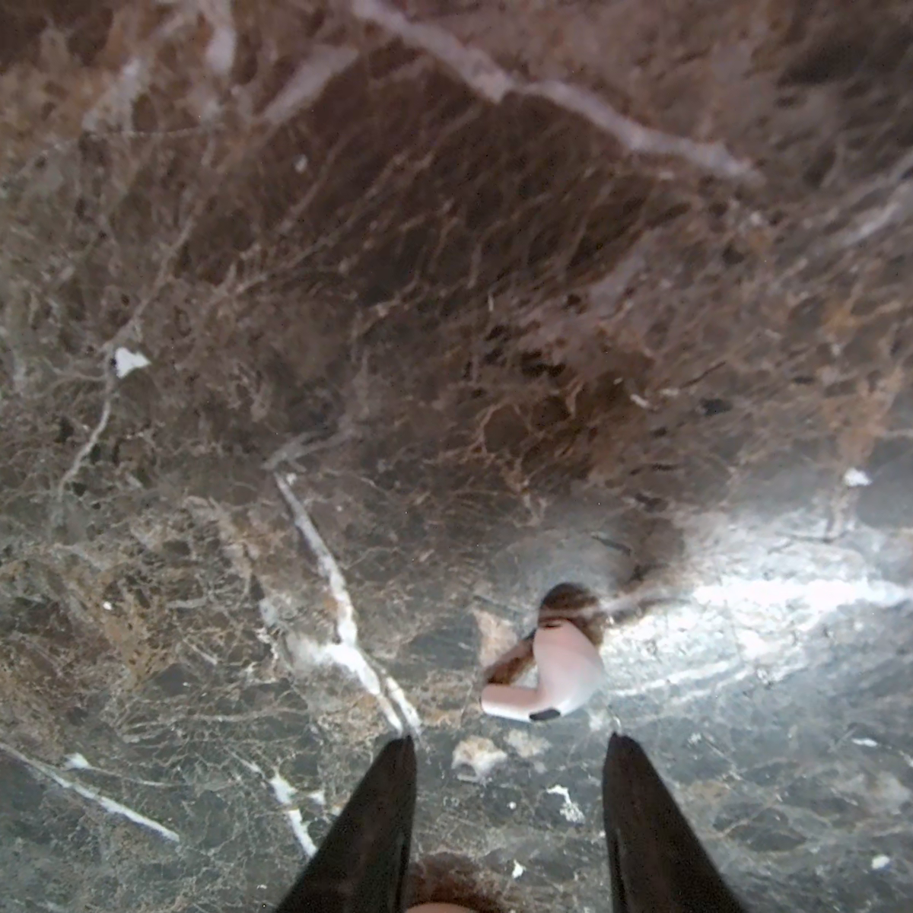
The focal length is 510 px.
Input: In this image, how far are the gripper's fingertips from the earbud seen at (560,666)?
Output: ~22 millimetres
